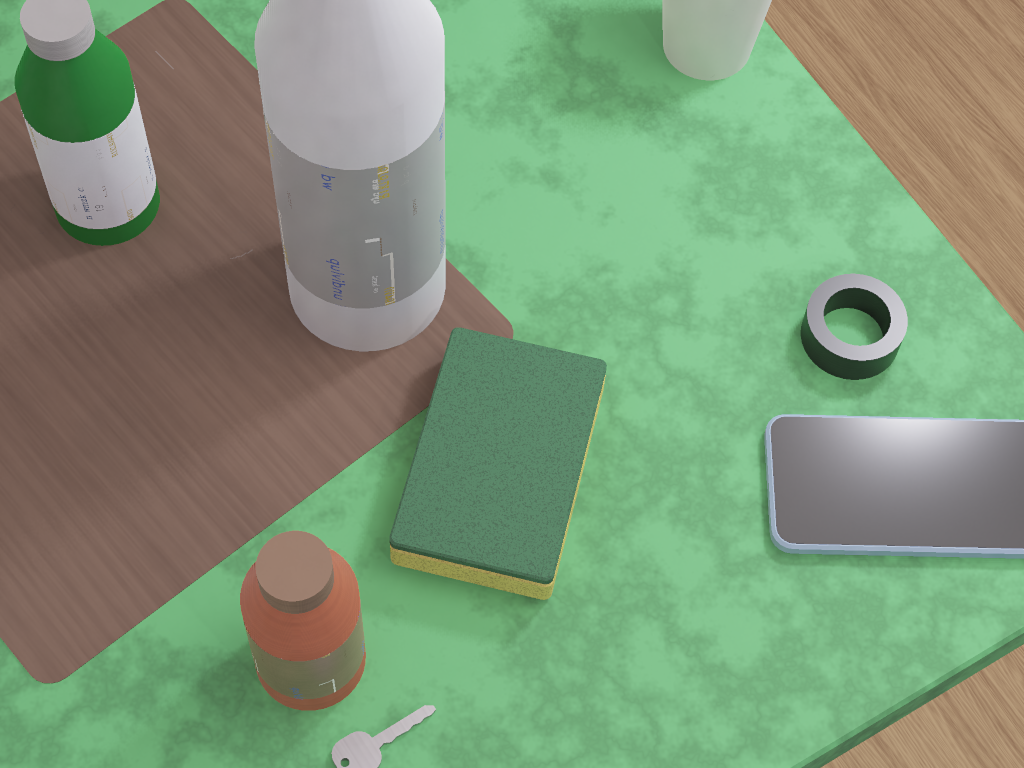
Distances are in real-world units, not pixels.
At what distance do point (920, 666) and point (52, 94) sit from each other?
1.499 feet

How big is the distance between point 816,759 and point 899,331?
20.9 centimetres

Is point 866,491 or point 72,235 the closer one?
point 866,491

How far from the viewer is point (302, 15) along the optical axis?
2.399ft

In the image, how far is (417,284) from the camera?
0.881 m

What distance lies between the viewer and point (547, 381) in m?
0.882

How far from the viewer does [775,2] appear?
2.061 metres

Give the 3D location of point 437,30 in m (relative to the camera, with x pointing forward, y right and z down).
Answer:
(0.766, -0.030, -0.141)

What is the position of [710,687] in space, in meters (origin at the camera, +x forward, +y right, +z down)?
(0.840, 0.087, 0.133)

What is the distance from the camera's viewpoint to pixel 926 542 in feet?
2.846

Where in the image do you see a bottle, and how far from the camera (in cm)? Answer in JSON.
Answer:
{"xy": [85, 124], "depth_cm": 85.5}

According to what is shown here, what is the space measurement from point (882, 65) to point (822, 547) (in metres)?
1.254

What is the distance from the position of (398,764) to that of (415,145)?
262 millimetres

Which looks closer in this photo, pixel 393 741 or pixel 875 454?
pixel 393 741

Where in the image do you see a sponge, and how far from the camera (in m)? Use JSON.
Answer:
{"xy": [498, 463], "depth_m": 0.861}

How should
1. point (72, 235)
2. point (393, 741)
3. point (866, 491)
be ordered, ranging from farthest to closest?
point (72, 235), point (866, 491), point (393, 741)

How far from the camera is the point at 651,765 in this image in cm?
82.3

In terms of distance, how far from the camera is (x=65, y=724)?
824 mm

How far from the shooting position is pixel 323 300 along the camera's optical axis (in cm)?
88.2
